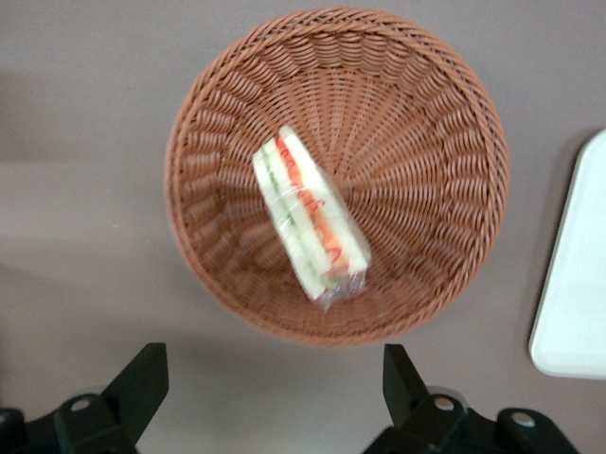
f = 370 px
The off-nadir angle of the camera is 16°.
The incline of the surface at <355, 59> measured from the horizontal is 66°.
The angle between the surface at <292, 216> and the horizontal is 44°.
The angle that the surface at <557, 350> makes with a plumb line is 88°.
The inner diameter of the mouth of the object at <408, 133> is 273 mm.
